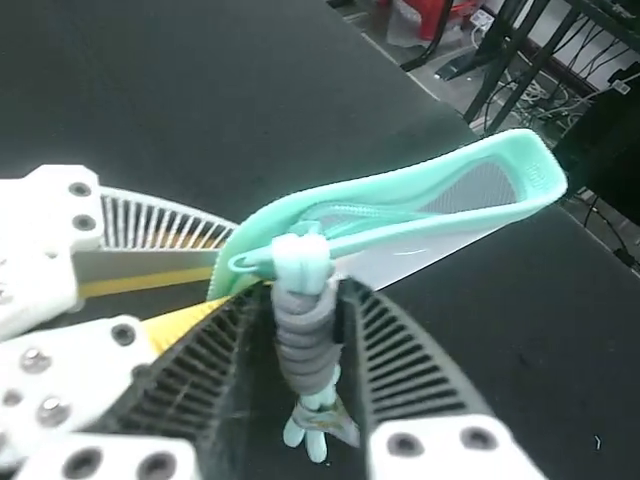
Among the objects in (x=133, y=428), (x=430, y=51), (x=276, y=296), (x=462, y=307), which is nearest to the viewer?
(x=133, y=428)

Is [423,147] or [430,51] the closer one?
[423,147]

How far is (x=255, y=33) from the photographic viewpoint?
0.52 meters

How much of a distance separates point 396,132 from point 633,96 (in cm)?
118.0

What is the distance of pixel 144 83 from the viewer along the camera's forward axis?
0.44 m

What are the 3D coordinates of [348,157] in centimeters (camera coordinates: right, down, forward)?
(3.4, -7.4, 44.3)

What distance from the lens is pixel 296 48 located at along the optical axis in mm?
523

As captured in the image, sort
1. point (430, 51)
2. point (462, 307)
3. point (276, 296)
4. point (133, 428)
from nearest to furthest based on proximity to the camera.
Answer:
point (133, 428) → point (276, 296) → point (462, 307) → point (430, 51)

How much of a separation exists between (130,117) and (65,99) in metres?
0.06

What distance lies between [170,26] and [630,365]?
548 mm

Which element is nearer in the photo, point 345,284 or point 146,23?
point 345,284

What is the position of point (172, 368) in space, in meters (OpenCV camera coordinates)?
(-0.029, 0.028, 0.093)

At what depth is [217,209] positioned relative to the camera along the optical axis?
372 mm

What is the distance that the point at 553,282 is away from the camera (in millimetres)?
405

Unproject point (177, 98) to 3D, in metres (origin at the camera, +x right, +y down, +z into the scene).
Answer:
(-0.131, -0.130, 0.438)

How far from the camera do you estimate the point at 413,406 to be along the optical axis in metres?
0.09

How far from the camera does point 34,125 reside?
0.39m

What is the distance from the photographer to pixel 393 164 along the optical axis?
0.45 m

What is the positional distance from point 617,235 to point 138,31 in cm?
162.0

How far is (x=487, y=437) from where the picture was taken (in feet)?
0.26

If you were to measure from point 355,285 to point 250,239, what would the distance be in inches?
1.40

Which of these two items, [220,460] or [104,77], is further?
[104,77]

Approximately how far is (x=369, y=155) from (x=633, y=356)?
0.942ft
